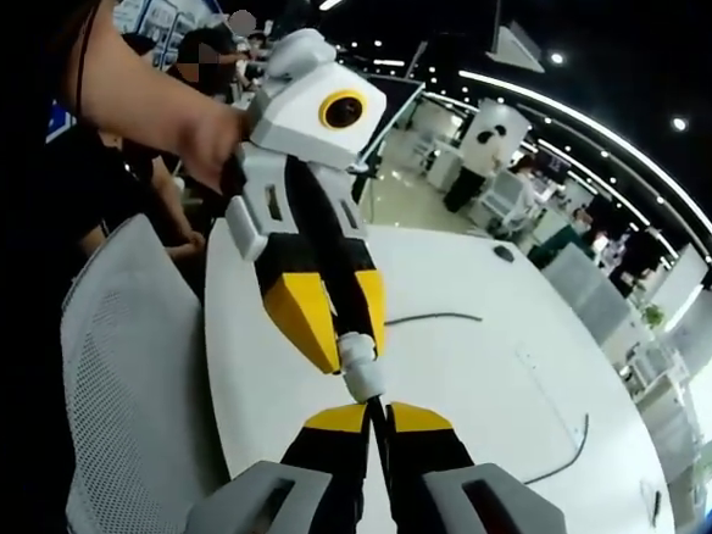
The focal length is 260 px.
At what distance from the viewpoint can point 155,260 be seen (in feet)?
0.800

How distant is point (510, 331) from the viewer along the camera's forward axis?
525mm

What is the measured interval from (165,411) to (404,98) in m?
0.668

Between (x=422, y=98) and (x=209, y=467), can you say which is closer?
(x=209, y=467)

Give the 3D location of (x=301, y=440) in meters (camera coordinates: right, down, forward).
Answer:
(-0.018, 0.055, 0.068)

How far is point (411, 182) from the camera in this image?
3818 mm

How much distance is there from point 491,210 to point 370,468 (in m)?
2.903

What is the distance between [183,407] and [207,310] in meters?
0.150

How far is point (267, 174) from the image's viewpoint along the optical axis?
125 mm

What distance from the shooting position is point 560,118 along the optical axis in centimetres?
331.7

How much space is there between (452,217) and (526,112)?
11.740 ft

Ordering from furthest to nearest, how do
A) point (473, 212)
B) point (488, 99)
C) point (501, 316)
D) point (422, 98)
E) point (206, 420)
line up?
1. point (422, 98)
2. point (488, 99)
3. point (473, 212)
4. point (501, 316)
5. point (206, 420)

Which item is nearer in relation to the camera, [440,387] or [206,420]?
[206,420]

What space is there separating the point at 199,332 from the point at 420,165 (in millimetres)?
4562

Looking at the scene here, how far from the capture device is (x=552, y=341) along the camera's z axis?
1.827 ft

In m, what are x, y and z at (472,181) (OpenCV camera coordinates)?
(1.533, -1.165, 3.062)

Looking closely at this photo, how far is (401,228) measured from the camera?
71.8 cm

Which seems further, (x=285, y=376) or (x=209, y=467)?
(x=285, y=376)

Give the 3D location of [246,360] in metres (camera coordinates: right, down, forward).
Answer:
(-0.141, 0.117, 0.295)

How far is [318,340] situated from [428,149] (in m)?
4.598

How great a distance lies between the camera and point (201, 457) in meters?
0.186

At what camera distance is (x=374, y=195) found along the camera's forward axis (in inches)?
114.27

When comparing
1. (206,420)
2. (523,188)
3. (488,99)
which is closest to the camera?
(206,420)
